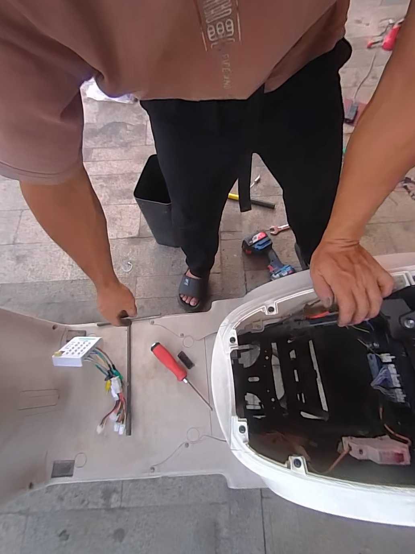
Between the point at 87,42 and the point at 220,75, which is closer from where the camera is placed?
the point at 87,42

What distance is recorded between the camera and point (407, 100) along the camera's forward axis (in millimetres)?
258

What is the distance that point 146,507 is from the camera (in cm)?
81.0

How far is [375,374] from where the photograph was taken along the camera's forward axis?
1.580ft

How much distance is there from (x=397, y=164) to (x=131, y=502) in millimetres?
1088

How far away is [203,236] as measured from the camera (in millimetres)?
863

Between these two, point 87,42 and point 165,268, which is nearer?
point 87,42

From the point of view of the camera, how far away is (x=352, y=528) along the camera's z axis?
772mm

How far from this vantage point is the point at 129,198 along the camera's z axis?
4.301 feet

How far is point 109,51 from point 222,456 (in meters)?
0.70

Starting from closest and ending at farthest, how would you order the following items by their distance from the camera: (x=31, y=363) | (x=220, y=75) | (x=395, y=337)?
(x=220, y=75) < (x=395, y=337) < (x=31, y=363)

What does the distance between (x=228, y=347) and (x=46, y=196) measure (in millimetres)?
339

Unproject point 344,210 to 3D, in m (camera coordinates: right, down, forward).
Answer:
(0.194, -0.094, 0.364)

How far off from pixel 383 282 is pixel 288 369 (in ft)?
1.47

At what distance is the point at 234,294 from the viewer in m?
1.08

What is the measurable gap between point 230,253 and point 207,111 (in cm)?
70.5

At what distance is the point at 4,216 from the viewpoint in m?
1.23

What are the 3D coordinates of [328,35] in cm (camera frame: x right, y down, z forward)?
(18.8, -37.5, 40.2)

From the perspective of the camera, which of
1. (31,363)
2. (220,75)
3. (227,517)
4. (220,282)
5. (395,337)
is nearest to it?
(220,75)

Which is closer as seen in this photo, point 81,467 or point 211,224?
point 81,467

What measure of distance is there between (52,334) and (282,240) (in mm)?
945

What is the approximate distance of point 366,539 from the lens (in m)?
0.77

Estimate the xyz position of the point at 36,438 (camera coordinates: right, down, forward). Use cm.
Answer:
(-37.2, 35.0, 56.1)
